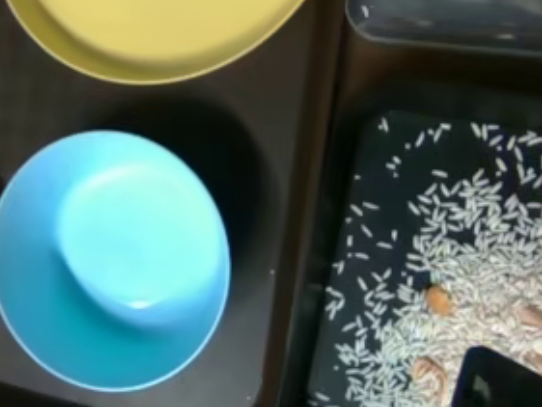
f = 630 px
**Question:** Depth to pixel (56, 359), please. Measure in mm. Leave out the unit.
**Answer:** 290

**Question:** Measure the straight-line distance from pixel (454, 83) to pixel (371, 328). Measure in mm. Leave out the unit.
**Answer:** 117

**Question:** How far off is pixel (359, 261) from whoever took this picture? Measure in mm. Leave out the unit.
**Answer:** 309

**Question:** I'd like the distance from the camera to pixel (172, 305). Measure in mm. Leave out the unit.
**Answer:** 313

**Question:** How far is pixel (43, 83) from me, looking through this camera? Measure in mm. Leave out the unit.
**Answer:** 328

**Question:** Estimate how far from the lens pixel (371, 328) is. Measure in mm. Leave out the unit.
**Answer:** 309

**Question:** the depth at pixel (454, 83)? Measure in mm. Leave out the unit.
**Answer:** 300

